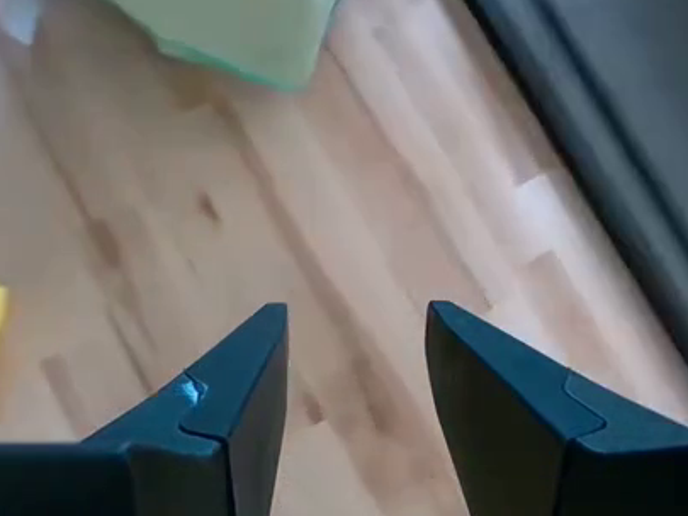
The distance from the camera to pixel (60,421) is 30 centimetres.
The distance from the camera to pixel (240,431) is 6 centimetres.
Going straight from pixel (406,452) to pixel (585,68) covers 171 centimetres.
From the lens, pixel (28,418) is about 30 centimetres away.
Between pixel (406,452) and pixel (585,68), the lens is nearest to pixel (406,452).
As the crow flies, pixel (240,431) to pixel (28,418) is 30 centimetres.
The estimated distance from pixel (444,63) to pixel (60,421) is 38 centimetres.
